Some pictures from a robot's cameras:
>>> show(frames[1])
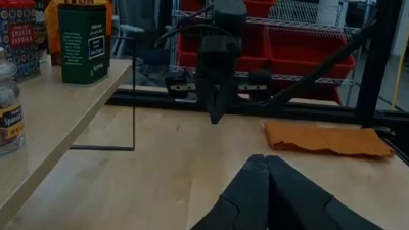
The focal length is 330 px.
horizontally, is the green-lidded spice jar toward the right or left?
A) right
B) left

B) left

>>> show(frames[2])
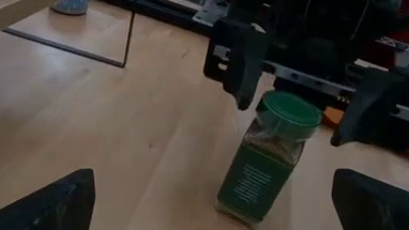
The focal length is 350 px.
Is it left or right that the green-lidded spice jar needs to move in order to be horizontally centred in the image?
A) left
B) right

A) left

